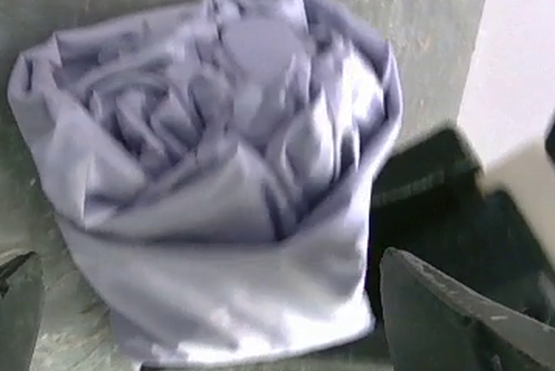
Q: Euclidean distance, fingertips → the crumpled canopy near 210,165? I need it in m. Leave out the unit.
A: 0.040
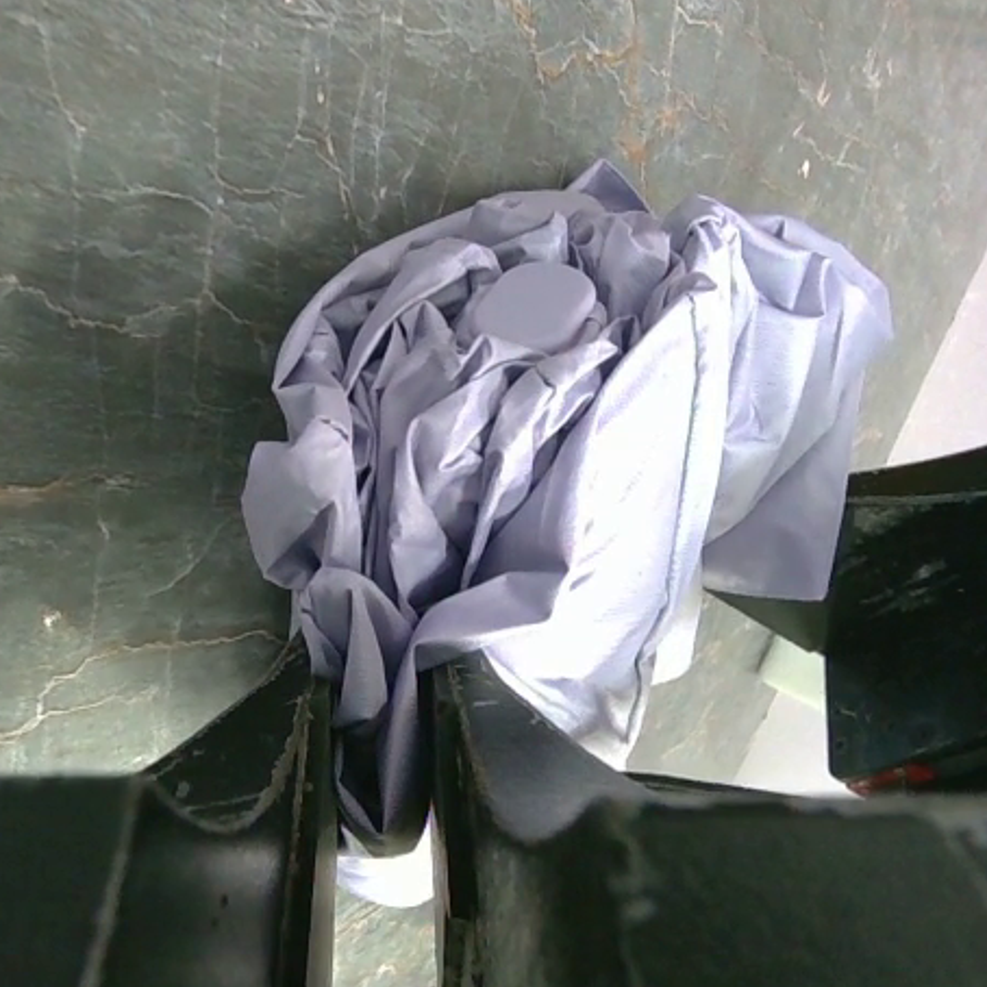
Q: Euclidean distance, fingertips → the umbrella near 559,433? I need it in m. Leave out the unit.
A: 0.048
